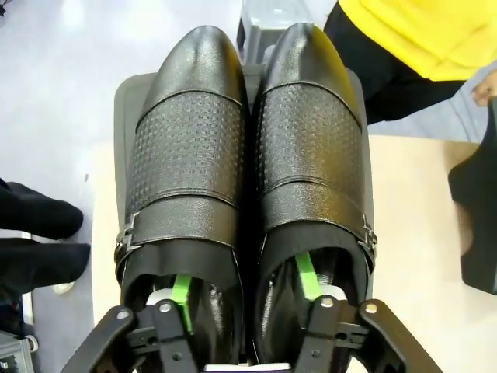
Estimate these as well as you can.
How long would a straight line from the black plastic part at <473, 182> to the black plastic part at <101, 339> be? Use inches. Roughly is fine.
16
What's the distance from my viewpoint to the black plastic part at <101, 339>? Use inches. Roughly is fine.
3
